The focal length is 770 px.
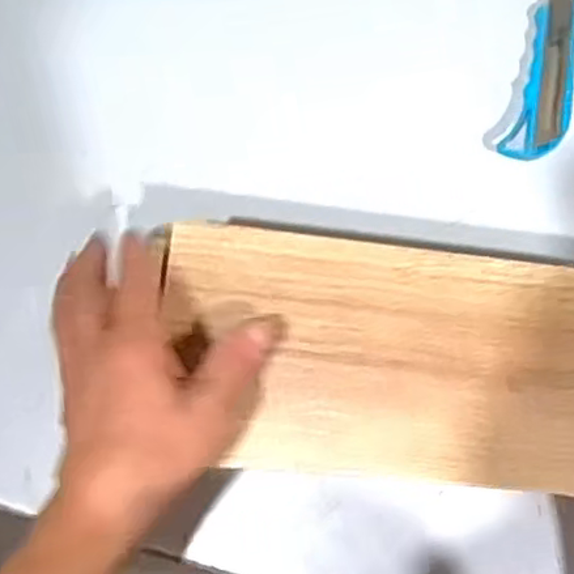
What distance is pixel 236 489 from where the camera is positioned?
53.1cm

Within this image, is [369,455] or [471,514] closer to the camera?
[369,455]

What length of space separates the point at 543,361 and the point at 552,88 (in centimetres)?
21.3

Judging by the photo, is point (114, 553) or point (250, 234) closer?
point (114, 553)

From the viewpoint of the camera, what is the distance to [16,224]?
638 mm

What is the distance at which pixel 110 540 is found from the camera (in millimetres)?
366

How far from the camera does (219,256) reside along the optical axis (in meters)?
0.466

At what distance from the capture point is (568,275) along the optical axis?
438 millimetres

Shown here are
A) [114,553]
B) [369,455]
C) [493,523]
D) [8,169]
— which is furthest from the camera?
[8,169]

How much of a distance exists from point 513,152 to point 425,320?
0.169 meters

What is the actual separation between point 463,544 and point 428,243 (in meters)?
0.213

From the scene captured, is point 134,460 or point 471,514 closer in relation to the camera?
point 134,460

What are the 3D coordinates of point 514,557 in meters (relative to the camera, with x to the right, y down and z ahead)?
(0.155, 0.186, 0.498)

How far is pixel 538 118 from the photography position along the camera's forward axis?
20.80 inches

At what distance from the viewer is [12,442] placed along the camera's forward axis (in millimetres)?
596

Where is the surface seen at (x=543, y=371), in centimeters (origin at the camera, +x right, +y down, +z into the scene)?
(14.9, 4.9, 42.8)

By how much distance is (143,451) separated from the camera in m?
0.375

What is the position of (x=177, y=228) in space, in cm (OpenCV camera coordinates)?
(-6.2, -3.3, 47.1)

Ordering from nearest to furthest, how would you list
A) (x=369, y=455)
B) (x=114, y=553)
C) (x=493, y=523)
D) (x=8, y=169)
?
(x=114, y=553), (x=369, y=455), (x=493, y=523), (x=8, y=169)

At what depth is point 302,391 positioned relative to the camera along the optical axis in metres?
0.446

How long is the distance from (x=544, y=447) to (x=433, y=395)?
7.2 cm

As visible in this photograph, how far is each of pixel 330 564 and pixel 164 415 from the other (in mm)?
200

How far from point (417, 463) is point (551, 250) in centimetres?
19.0
